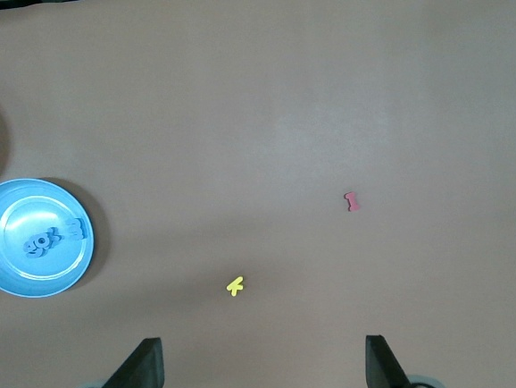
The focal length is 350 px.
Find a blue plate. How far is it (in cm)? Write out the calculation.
Location: (46, 239)
Opposite edges: (46, 181), (46, 296)
Size in the image = 296 − 181 = 115 px
Physical size ≈ 19.1 cm
Depth = focal length × physical size / size in the image = 350 × 19.1 / 115 = 58.1 cm
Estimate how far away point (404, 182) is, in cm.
60.8
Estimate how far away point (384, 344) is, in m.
0.14
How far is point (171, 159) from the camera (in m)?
0.58
